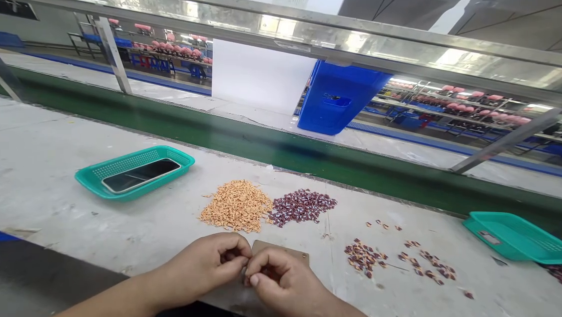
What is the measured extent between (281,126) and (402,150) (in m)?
0.823

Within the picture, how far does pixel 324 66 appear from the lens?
743 millimetres

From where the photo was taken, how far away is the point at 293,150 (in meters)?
0.737

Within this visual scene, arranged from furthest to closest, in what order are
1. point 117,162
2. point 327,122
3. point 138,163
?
1. point 327,122
2. point 138,163
3. point 117,162

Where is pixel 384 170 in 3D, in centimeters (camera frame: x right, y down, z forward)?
(46.6, 7.1, 78.5)

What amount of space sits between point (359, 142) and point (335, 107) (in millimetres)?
326

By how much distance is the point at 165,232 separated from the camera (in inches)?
11.77

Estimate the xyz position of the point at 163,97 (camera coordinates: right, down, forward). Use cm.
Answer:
(-76.8, -53.1, 94.0)

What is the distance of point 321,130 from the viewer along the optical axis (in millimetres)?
1010

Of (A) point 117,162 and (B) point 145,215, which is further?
(A) point 117,162

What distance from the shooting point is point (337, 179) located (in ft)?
2.014

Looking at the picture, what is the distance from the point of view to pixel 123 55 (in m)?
3.688

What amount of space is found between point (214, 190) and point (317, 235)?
29.2cm

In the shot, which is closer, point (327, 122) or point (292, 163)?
point (292, 163)

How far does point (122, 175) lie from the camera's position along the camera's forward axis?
844mm

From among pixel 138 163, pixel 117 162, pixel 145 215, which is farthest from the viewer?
pixel 138 163

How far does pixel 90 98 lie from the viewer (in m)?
0.643

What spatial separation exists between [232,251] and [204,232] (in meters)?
0.118

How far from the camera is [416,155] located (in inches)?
43.61

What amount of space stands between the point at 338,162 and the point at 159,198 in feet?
2.199

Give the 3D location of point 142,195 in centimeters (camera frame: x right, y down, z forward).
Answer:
(-32.8, 11.5, 34.5)

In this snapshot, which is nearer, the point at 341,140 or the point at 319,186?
the point at 319,186

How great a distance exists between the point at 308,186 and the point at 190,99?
107.5cm
